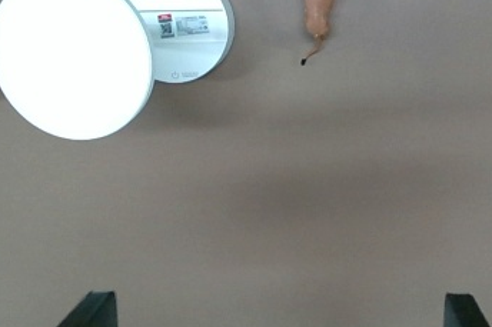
What's the fingertip-to-target distance if the target is the lion?
1. 0.41 m 2. 0.60 m

1

